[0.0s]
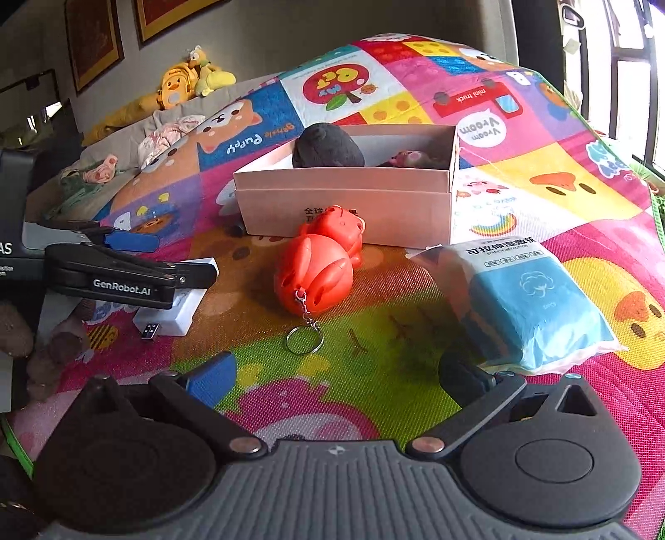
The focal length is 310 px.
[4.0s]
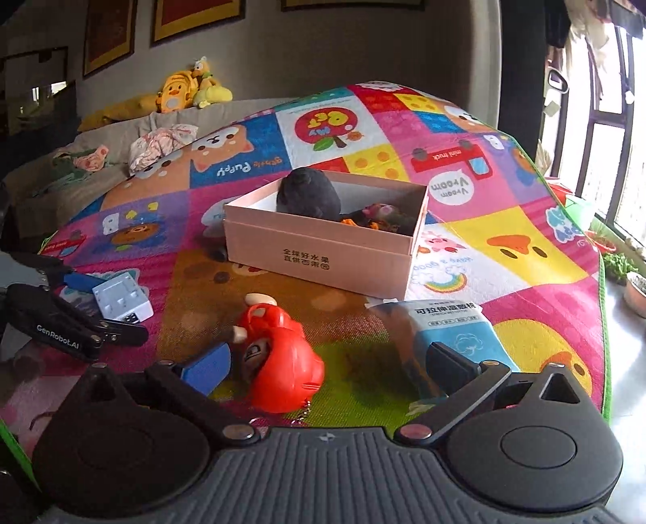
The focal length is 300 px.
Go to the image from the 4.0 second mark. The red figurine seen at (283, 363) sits 157 mm from the camera.
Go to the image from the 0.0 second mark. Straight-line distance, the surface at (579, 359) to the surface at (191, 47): 1920 mm.
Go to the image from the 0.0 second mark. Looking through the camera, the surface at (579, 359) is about 111 mm away.
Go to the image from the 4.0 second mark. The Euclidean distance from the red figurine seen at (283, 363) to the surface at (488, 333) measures 132 mm.
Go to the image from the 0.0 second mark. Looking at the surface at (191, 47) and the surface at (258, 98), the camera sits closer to the surface at (258, 98).
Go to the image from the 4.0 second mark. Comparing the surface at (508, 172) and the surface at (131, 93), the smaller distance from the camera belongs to the surface at (508, 172).
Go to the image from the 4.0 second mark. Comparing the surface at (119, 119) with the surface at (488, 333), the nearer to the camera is the surface at (488, 333).
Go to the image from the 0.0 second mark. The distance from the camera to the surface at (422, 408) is 140 mm.
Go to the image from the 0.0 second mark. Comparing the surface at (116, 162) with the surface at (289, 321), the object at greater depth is the surface at (116, 162).
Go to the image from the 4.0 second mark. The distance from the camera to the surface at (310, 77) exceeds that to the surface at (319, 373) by 1054 mm.
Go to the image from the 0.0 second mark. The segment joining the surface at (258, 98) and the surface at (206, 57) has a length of 1179 mm.
